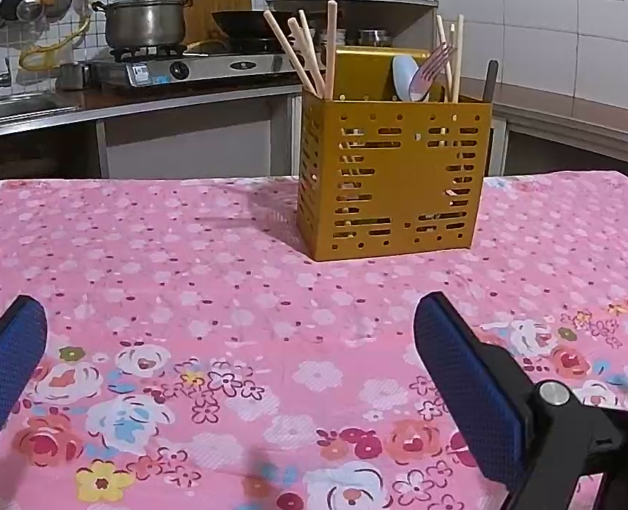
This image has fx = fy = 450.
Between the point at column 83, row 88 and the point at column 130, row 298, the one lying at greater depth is the point at column 83, row 88.
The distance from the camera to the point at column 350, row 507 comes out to 6.9 in.
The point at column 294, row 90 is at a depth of 49.8 in.
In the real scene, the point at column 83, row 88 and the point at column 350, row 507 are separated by 55.8 in, point to point.
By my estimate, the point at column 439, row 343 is 4.1 in from the camera.
